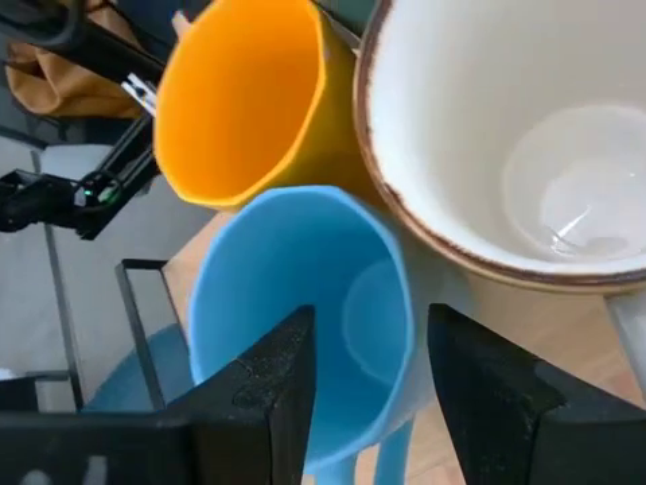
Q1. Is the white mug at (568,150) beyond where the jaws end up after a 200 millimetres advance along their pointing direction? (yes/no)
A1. no

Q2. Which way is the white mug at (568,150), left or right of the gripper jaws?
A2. Right!

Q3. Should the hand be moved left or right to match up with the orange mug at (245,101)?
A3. Pretty sure it's left.

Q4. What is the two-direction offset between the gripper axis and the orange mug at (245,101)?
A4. You'd move 2.2 inches left and 1.8 inches up.

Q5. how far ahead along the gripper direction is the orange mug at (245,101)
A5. 4.8 inches in the pointing direction.

